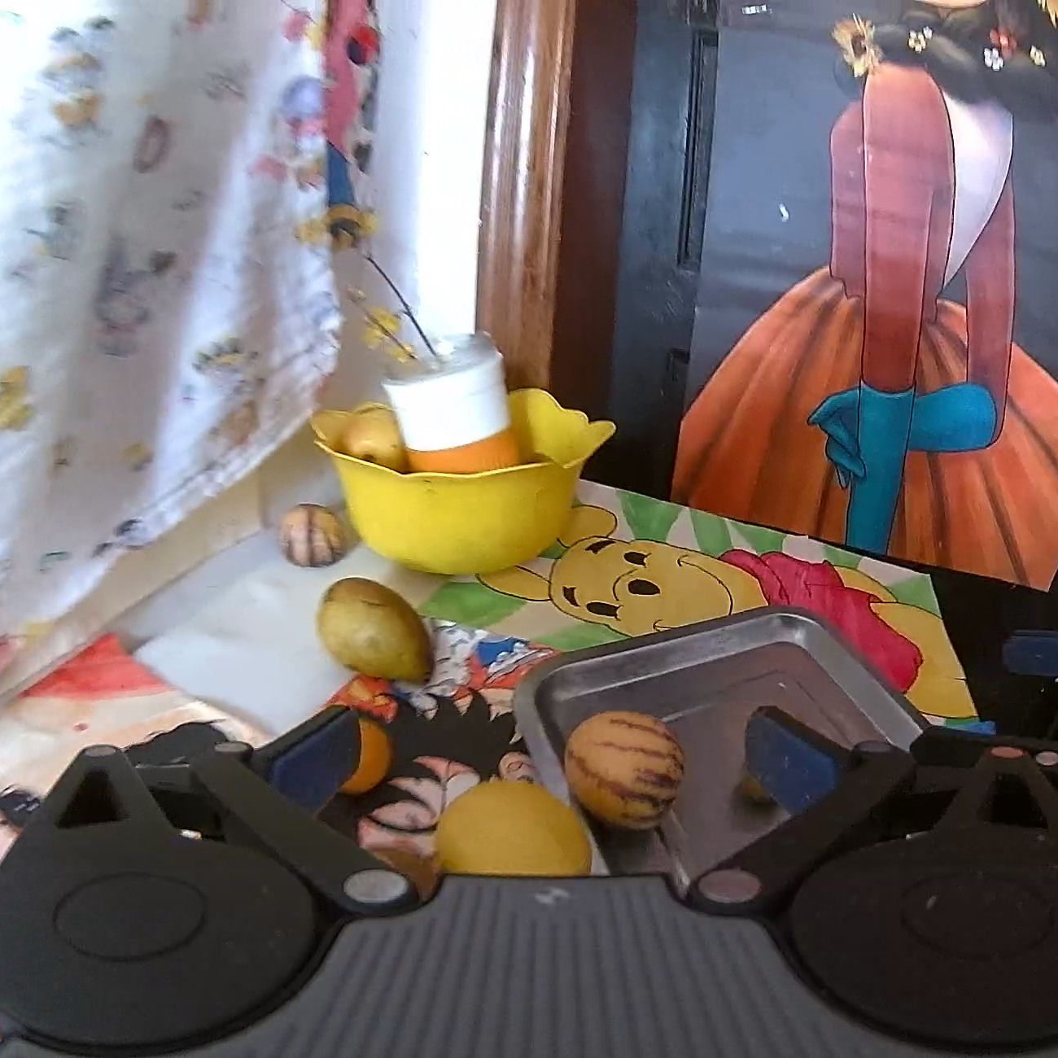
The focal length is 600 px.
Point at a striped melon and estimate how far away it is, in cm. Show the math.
Location: (624, 770)
Edges: (564, 771), (683, 771)
Size in pixels = 683 − 564 = 119 px
True size ≈ 4.9 cm
Distance = focal length × true size ÷ size in pixels = 600 × 4.9 ÷ 119 = 24.7 cm
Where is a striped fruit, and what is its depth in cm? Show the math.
Location: (314, 534)
Edges: (313, 504), (313, 566)
Size in pixels = 566 − 504 = 62 px
True size ≈ 4.6 cm
Distance = focal length × true size ÷ size in pixels = 600 × 4.6 ÷ 62 = 44.5 cm
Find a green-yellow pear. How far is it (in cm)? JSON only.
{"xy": [373, 629], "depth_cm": 31.1}
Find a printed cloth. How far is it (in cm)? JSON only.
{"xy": [100, 285], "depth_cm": 22.0}
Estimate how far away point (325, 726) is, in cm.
12.5
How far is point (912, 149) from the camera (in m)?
0.481
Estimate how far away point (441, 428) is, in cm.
38.7
